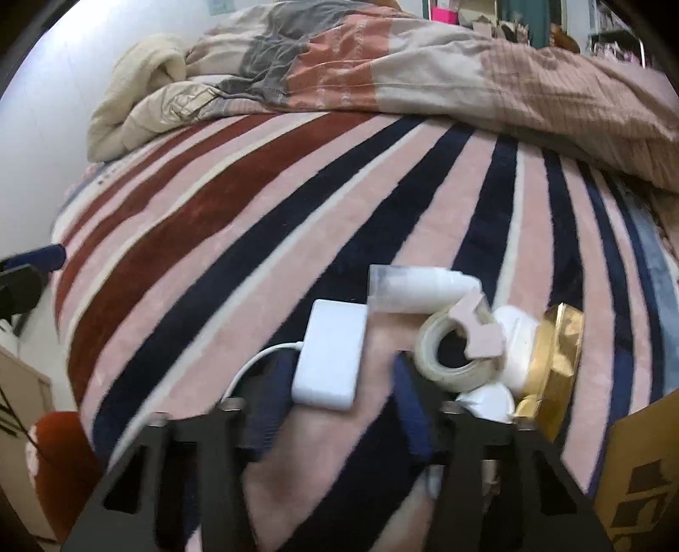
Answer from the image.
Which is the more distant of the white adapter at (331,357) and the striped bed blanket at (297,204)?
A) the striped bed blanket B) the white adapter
A
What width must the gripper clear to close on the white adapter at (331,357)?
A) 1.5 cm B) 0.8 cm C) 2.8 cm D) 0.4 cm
C
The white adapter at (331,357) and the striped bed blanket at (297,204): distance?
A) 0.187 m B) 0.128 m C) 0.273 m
B
